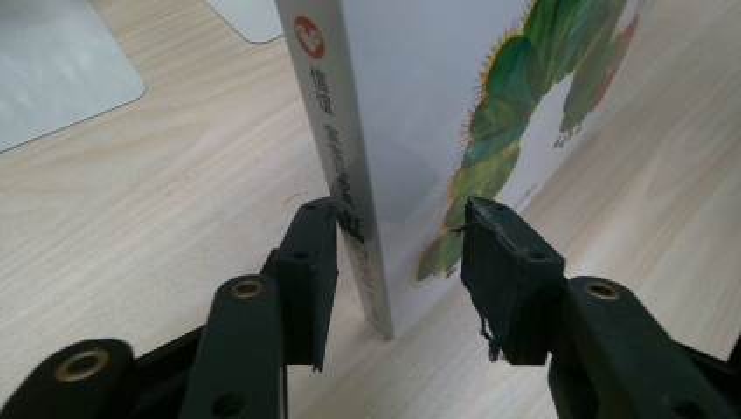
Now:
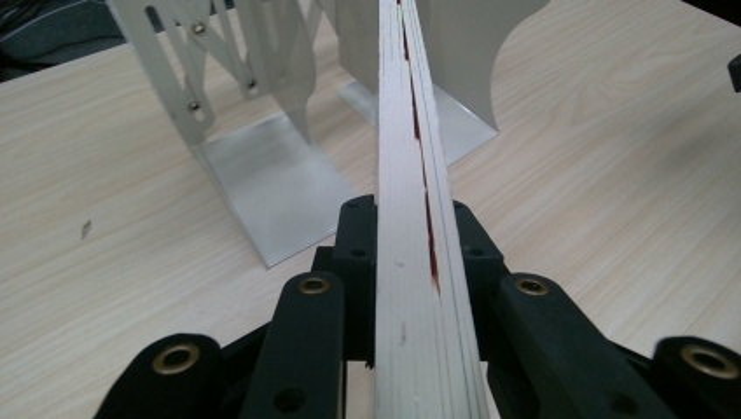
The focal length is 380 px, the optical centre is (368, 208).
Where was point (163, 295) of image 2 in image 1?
out of view
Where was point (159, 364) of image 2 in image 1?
on the gripper
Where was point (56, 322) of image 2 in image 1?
out of view
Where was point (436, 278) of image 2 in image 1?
moved
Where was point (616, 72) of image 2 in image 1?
out of view
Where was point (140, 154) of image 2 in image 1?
out of view
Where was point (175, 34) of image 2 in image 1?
out of view
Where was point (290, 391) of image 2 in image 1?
on the gripper
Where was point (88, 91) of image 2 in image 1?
out of view
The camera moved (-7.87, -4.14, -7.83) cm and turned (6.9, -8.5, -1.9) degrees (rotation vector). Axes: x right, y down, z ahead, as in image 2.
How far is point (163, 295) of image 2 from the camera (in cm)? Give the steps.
Match in image 1: out of view, so can't triangulate
Depth by eye ~ 24.8 cm
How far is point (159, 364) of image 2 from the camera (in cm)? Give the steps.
Match in image 1: it moves with the camera, so can't triangulate
Depth by eye ~ 5.8 cm
